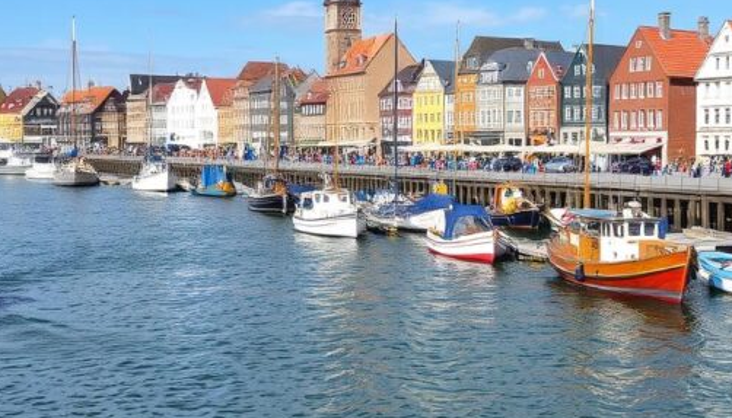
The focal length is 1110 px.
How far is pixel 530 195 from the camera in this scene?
71.7m

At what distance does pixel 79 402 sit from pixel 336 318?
482 inches

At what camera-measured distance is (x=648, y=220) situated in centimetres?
4123

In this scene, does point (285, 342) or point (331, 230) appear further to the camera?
point (331, 230)

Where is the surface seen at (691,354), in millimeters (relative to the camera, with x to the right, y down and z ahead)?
(9053, 4059, 30259)

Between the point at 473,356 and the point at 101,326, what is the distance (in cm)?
1280

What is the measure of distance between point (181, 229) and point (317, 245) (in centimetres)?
1433

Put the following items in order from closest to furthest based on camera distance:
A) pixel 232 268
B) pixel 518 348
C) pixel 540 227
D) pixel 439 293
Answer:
1. pixel 518 348
2. pixel 439 293
3. pixel 232 268
4. pixel 540 227

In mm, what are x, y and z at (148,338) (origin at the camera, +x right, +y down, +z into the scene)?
(-6559, 3934, 34319)

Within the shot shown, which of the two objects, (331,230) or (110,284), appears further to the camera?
(331,230)

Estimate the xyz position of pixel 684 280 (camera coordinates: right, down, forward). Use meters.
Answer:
(11.01, 2.48, 37.65)

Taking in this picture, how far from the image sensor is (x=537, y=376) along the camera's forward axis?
92.5 ft

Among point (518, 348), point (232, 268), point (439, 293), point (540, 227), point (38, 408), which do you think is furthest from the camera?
point (540, 227)

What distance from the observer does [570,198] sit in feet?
220

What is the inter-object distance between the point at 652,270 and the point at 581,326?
507 centimetres

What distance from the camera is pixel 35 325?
36.6m

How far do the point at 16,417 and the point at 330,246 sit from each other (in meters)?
35.4

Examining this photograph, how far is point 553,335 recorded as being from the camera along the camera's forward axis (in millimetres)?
33485

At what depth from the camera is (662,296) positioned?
127 feet

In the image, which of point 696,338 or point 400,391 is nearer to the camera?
point 400,391

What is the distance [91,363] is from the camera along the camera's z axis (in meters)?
30.9

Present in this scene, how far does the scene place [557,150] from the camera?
75.7 metres

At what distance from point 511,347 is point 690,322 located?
6.98 metres
